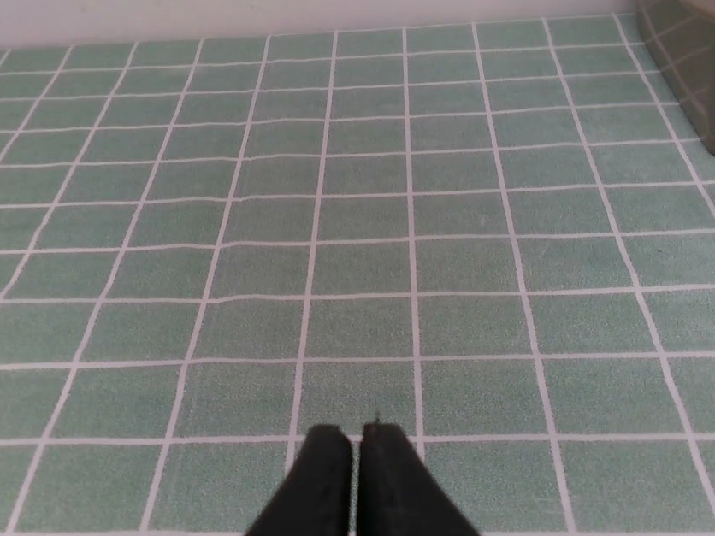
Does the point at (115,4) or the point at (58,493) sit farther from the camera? The point at (115,4).
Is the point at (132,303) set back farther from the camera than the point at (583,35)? Nope.
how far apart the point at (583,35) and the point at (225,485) Around 15.6 inches.
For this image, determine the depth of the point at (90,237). Around 15.4 inches.
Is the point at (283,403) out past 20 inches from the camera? Nope.
